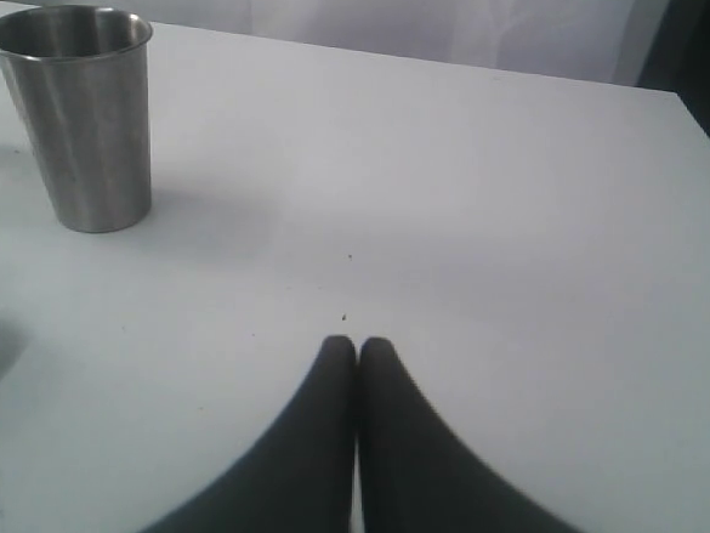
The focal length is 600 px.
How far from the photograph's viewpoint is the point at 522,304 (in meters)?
0.38

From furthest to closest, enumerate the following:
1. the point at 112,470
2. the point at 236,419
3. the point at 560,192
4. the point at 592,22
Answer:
the point at 592,22
the point at 560,192
the point at 236,419
the point at 112,470

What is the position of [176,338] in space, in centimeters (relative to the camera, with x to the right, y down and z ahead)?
(-9.8, 3.9, 33.2)

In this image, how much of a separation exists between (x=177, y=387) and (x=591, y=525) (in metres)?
0.20

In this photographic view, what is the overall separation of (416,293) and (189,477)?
0.17m

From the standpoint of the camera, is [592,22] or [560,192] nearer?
[560,192]

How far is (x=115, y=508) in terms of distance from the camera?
0.26 meters

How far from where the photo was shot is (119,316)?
34.1 cm

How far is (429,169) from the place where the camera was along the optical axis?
1.645 feet

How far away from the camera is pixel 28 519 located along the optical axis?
25.1 cm

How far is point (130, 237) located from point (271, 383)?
155 mm

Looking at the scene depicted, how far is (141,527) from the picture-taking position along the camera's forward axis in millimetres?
253

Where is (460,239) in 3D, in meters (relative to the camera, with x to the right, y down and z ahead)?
(0.075, -0.019, 0.427)

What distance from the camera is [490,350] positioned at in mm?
346

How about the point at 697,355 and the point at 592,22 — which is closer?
the point at 697,355

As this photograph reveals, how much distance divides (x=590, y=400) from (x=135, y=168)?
30.2 centimetres

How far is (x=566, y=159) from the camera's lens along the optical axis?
538 millimetres

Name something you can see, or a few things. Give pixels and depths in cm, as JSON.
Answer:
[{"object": "steel tumbler", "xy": [79, 117], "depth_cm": 33.3}]
